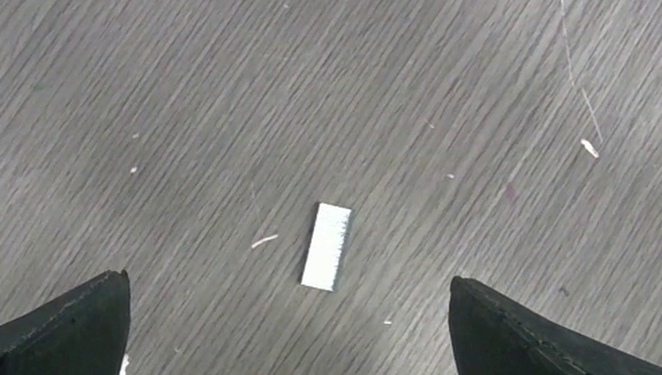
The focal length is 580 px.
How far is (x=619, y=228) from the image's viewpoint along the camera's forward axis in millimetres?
218

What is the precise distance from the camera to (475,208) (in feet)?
0.693

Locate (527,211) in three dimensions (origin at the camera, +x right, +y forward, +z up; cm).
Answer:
(7.1, 21.4, -0.9)

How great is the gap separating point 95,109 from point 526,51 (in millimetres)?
156

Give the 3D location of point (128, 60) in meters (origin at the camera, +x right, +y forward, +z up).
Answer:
(-0.070, 0.199, 0.044)

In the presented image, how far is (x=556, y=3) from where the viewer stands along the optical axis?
225 millimetres

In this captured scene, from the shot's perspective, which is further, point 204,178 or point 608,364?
point 204,178

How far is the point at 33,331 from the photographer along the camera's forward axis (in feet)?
0.319

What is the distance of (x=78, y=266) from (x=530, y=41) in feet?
0.590

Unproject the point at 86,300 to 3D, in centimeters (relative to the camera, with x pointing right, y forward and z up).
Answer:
(-5.0, 11.6, -2.3)

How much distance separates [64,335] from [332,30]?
0.476ft

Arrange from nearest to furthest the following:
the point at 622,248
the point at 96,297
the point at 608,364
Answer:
1. the point at 608,364
2. the point at 96,297
3. the point at 622,248

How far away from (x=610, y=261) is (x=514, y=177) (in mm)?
47

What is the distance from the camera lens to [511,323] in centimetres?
10.8

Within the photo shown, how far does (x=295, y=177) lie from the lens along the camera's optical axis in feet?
0.667

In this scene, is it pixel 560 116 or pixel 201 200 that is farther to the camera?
pixel 560 116

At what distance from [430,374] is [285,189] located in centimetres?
8.2

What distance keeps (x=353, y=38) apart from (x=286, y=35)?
0.024 metres

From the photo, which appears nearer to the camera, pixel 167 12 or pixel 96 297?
pixel 96 297

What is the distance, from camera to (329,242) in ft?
0.657

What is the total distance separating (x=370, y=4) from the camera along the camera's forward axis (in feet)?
0.703

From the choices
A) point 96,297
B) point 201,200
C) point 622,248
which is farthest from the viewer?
point 622,248

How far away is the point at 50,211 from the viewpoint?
0.623 ft
